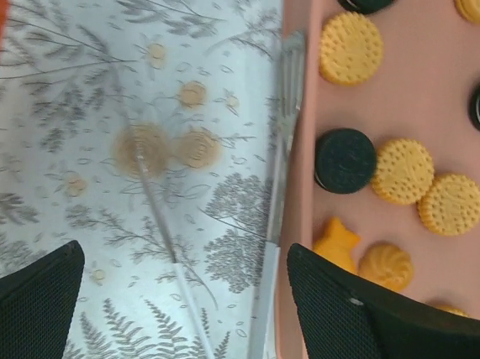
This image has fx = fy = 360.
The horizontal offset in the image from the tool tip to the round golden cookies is six inches right.
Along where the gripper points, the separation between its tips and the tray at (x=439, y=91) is six inches.
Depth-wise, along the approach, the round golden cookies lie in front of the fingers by four inches.
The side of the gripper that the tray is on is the right.
